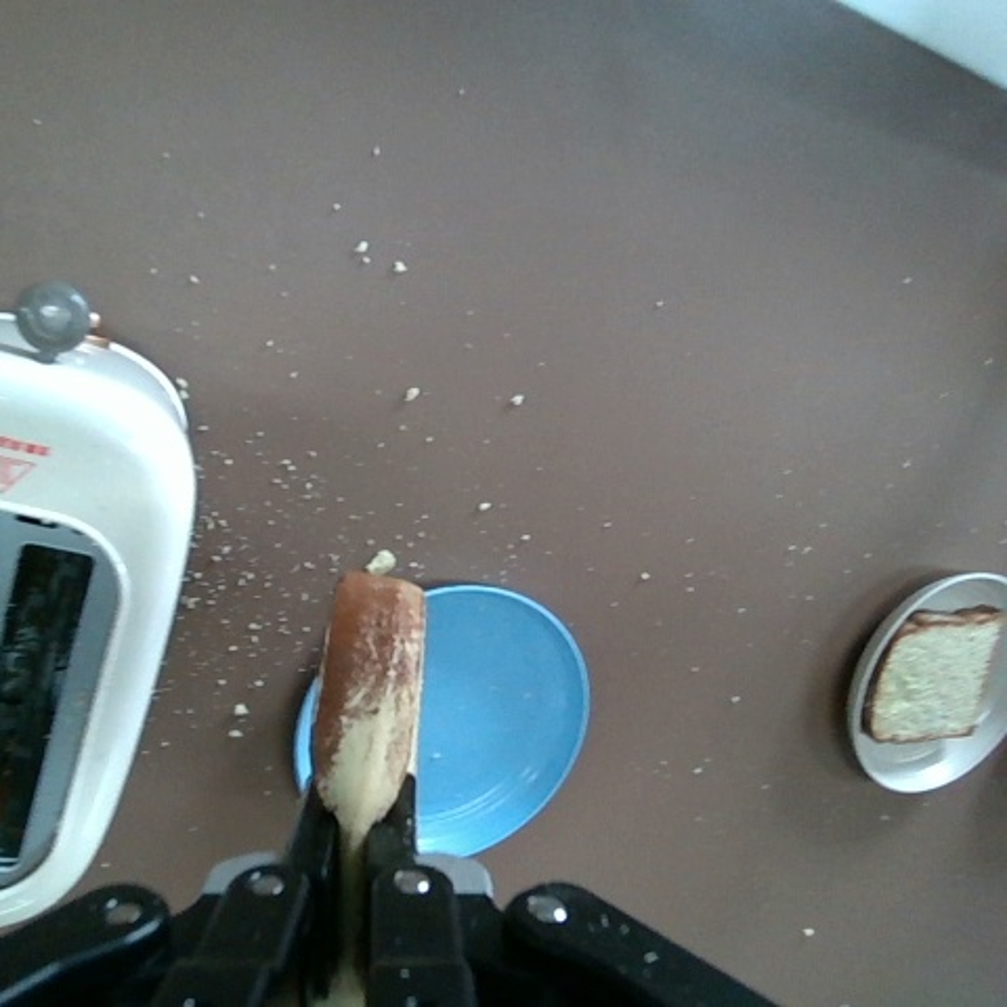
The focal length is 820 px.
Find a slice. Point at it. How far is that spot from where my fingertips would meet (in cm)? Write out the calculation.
Where the fingertips would meet: at (359, 820), depth ≈ 16.4 cm
Slice: at (928, 691), depth ≈ 64.7 cm
Forward = object depth - fingertip depth = 64.7 - 16.4 = 48.3 cm
Right of the fingertips ≈ 42.6 cm
Down from the fingertips ≈ 8.1 cm
Straight-line distance = sqrt(forward^2 + right^2 + down^2) = sqrt(48.3^2 + 42.6^2 + 8.1^2) = 64.9 cm
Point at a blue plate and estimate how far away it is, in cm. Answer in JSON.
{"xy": [508, 680], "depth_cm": 54.0}
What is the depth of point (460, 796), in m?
0.553
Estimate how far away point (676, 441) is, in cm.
54.1
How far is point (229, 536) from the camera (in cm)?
46.2
